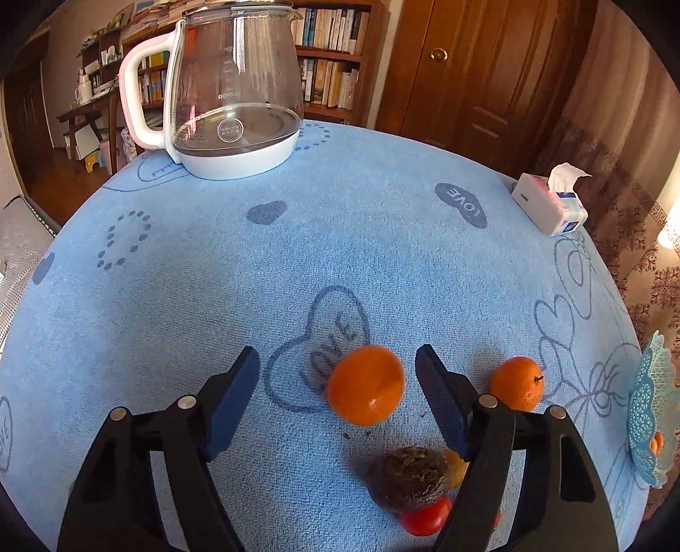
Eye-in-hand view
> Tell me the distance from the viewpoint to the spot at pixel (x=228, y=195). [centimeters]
21.5 centimeters
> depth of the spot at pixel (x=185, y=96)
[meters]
0.173 meters
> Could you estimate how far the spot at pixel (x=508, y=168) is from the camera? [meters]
1.002 meters
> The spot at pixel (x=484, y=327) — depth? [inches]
6.8 inches
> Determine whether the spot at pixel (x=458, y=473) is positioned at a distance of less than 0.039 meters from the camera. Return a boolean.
false
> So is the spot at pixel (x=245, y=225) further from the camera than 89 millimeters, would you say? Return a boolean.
true
